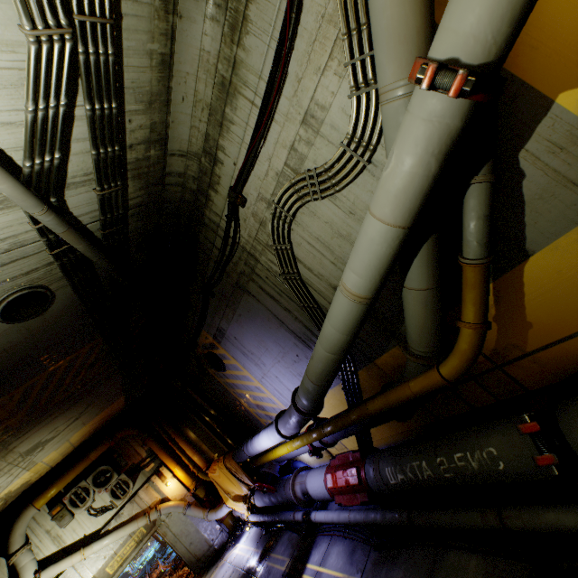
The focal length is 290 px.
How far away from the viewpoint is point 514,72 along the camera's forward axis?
103 inches

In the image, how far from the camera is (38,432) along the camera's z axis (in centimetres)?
845

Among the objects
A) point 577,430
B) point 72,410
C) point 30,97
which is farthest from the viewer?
point 72,410

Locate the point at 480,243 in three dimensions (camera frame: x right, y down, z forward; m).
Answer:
(1.88, -0.45, 2.83)

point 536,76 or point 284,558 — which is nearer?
point 536,76

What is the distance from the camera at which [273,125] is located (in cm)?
417

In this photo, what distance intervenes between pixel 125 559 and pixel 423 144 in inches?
638

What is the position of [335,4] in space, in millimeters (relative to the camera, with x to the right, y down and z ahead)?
(496, -3037, 3080)

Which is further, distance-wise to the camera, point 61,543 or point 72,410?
point 61,543

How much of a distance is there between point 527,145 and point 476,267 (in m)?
1.25

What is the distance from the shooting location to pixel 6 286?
4.43 metres

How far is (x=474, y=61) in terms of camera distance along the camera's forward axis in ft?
6.13

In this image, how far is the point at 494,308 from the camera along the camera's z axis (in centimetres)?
374

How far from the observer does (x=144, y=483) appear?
1241 cm

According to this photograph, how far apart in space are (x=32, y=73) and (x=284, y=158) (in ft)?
9.51

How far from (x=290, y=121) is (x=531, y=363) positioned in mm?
4604

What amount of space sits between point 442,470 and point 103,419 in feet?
43.4

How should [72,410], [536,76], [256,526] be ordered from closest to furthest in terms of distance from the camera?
[536,76] < [72,410] < [256,526]

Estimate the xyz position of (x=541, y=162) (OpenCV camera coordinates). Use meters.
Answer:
(2.45, -1.23, 2.81)

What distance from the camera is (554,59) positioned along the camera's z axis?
8.04 feet

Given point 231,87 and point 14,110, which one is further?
point 231,87

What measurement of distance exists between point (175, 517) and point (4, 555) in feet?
18.0

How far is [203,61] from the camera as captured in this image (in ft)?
13.8
